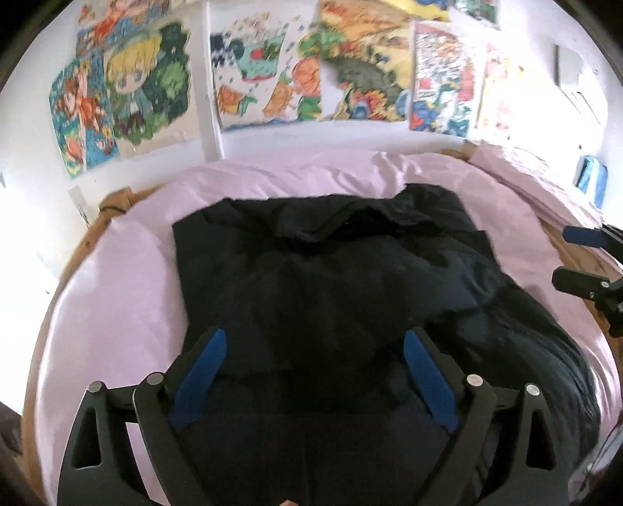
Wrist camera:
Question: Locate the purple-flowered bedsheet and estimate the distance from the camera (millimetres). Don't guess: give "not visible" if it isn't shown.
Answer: not visible

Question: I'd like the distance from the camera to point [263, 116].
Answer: 487mm

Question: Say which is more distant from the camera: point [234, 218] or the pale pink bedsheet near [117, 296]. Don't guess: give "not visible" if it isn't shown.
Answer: point [234, 218]

